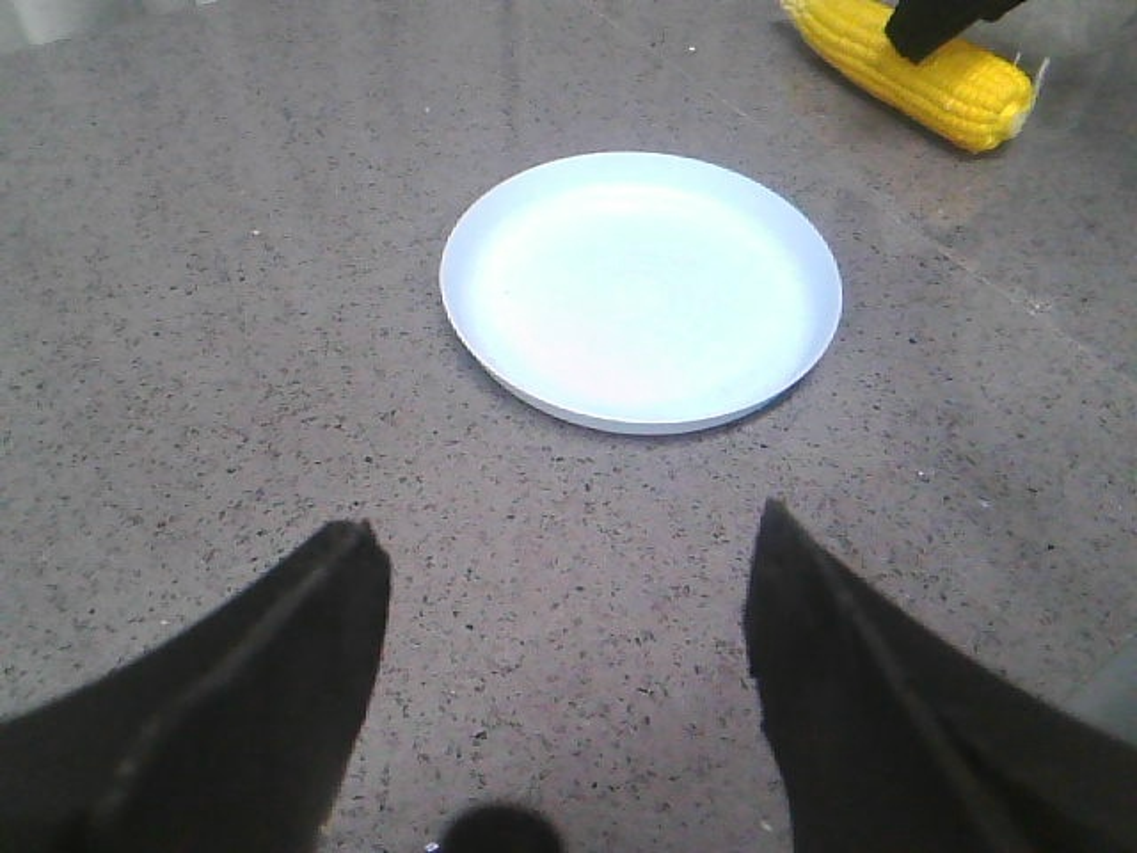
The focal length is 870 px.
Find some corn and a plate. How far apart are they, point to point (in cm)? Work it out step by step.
Corn: pixel (965, 93), depth ≈ 47.6 cm
Plate: pixel (649, 294), depth ≈ 41.2 cm
Offset across the image ≈ 21.1 cm
Depth offset = 47.6 - 41.2 = 6.4 cm
Total distance = √(offset across the image² + depth offset²) = √(21.1² + 6.4²) = 22.0 cm
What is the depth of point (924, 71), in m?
0.49
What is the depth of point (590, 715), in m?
0.28
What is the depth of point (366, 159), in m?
0.48
